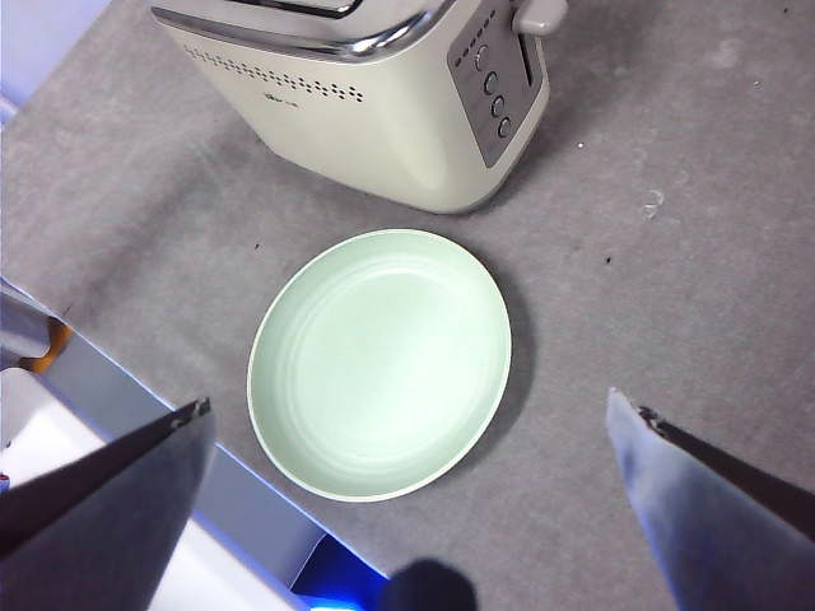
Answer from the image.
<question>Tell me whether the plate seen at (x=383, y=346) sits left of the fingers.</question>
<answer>Yes</answer>
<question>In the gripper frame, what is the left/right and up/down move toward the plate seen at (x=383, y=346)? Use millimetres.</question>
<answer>Move 24 mm left and 111 mm down.</answer>
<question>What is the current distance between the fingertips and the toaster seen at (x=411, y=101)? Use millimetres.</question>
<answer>Approximately 238 mm.</answer>
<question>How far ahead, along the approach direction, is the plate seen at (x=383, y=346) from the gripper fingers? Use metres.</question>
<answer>Roughly 0.269 m ahead of the tips.</answer>
